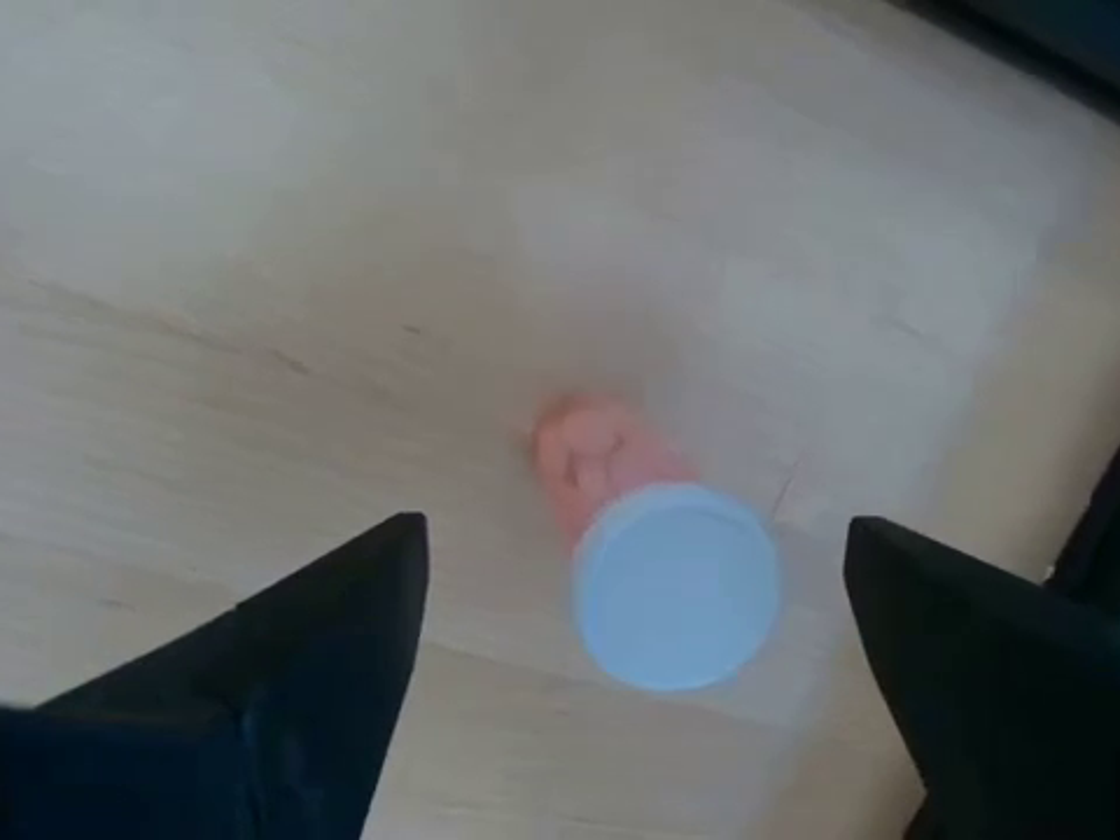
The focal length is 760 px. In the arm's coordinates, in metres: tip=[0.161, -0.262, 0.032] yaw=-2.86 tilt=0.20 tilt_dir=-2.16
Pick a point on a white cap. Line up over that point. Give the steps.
White cap: pixel (675, 551)
Going straight down, the gripper lands at: (644, 546)
Error right in the image ≈ 0.000 m
Error up in the image ≈ 0.006 m
Image right, in the arm's axes = (cos(yaw), sin(yaw)) = (cos(-2.86), sin(-2.86)) = (-0.961, -0.278)
Image up, in the arm's axes = (-sin(yaw), cos(yaw)) = (0.278, -0.961)
Move = error right · image right + error up · image up = 0.000 · (-0.961, -0.278) + 0.006 · (0.278, -0.961) = (0.002, -0.006) m
New position = tip + move = (0.161, -0.262) + (0.002, -0.006) = (0.163, -0.268) m
Length of the move = √(0.002² + (-0.006)²) = 0.006 m
Lined up before moving (within 0.02 m)? 0.006 < 0.02, so yes
